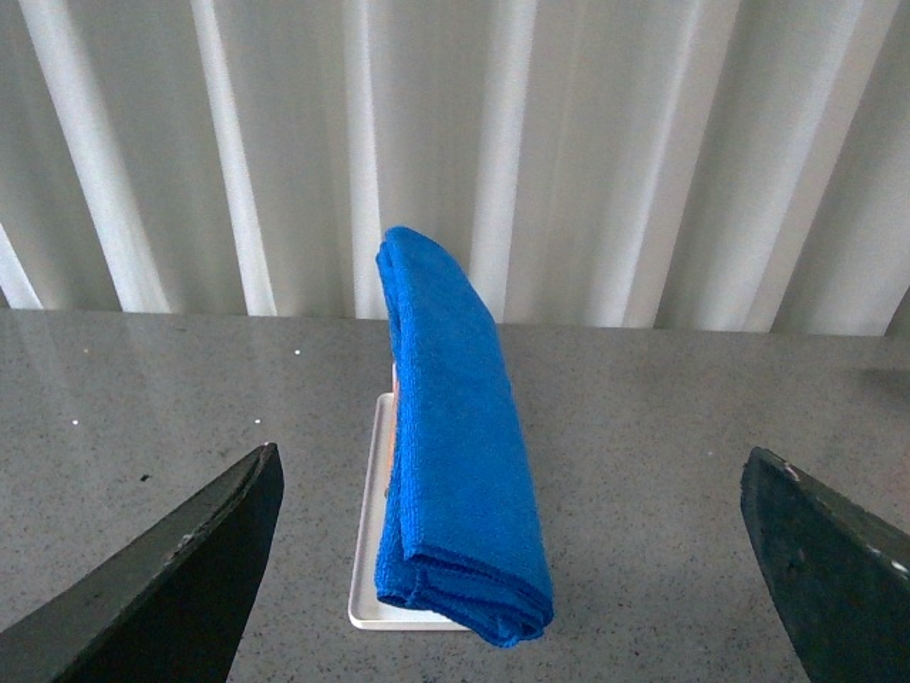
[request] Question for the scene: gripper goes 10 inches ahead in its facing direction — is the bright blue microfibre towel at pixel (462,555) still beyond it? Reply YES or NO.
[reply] NO
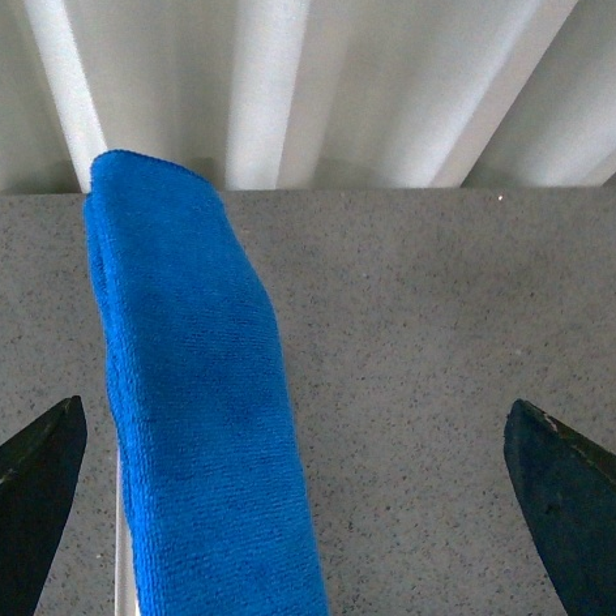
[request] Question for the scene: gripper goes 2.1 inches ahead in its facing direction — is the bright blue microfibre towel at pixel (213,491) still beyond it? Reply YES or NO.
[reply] YES
